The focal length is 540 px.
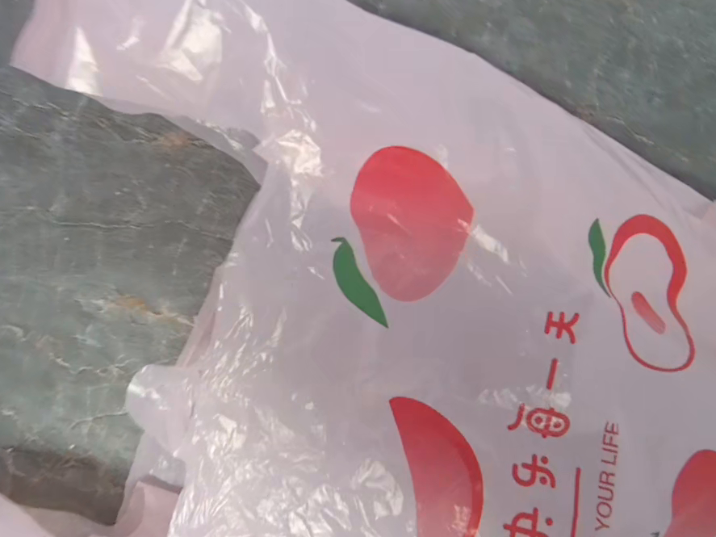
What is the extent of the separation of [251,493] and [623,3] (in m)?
0.402

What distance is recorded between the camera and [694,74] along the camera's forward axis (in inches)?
16.66

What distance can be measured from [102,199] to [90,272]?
43mm

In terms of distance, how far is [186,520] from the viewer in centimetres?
20.6

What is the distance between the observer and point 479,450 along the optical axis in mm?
230

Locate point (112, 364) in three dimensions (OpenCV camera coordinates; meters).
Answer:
(-0.141, 0.052, 0.292)

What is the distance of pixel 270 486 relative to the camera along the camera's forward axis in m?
0.209

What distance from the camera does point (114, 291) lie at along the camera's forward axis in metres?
0.300

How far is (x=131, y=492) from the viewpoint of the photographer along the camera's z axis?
0.910 feet

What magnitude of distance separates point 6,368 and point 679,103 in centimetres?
46.0

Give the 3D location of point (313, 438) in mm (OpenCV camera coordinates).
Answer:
(-19, 63, 214)

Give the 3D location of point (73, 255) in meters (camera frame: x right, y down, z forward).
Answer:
(-0.169, -0.007, 0.299)

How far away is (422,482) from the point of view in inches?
8.65

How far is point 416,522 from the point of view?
0.711 feet

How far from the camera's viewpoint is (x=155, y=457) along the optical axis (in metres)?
0.283
